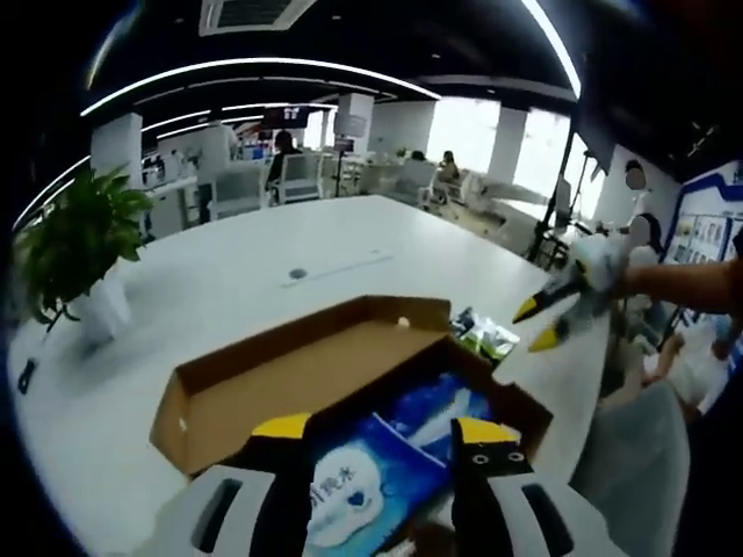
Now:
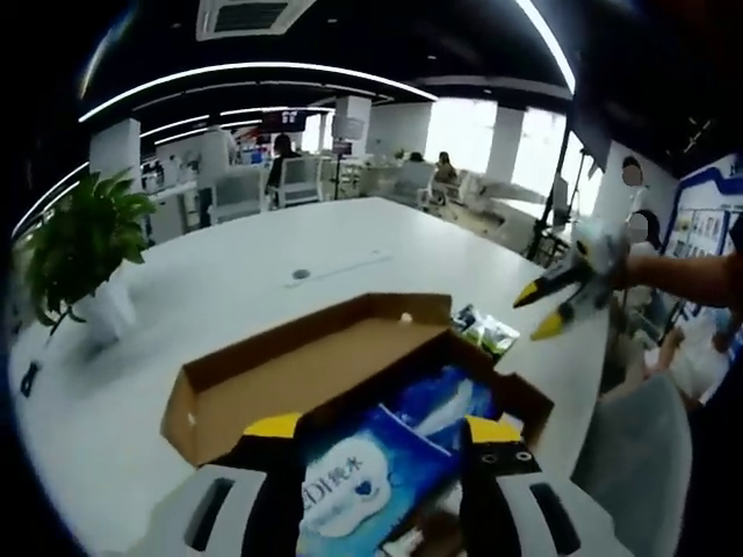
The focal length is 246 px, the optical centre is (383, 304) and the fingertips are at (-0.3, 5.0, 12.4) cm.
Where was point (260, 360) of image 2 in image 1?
[254, 363]
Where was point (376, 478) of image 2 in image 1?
[369, 489]
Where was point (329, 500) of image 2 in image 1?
[321, 510]
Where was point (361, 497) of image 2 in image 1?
[353, 507]
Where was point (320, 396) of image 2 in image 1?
[321, 401]
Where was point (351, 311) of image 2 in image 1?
[347, 314]
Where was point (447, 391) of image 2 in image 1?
[444, 400]
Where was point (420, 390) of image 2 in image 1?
[417, 398]
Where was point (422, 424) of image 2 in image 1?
[416, 433]
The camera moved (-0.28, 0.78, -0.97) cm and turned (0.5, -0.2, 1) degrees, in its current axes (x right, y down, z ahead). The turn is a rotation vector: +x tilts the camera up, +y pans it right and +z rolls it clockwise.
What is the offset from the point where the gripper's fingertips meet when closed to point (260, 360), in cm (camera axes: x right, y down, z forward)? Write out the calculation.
Match in image 1: (254, 363)
Lens distortion: too large to triangulate
Depth ≈ 28.9 cm
Right of the camera ≈ -16.2 cm
Down from the camera ≈ 7.4 cm
From the fingertips = (right, down, depth) − fingertips = (-16.2, 7.4, 28.9) − (-0.3, 5.0, 12.4) = (-15.9, 2.4, 16.5) cm
Between the fingers? no
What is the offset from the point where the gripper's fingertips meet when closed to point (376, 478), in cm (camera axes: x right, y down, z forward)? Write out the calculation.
Match in image 1: (369, 489)
Lens distortion: too large to triangulate
Depth ≈ 17.5 cm
Right of the camera ≈ -0.6 cm
Down from the camera ≈ 15.2 cm
From the fingertips = (right, down, depth) − fingertips = (-0.6, 15.2, 17.5) − (-0.3, 5.0, 12.4) = (-0.3, 10.2, 5.1) cm
Between the fingers? no
